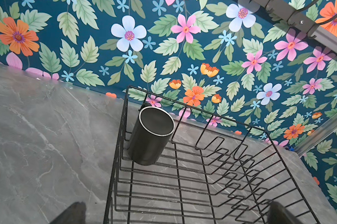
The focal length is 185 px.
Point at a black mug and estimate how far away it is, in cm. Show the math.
Pixel: (151, 134)
Endpoints: (132, 129), (167, 142)
Apparent span = √((167 − 132)² + (142 − 129)²) = 37 px
Real span ≈ 7.4 cm
Depth = focal length × real span / apparent span = 185 × 7.4 / 37 = 37.0 cm
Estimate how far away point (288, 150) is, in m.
0.809
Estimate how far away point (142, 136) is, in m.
0.368
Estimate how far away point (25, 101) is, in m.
0.427
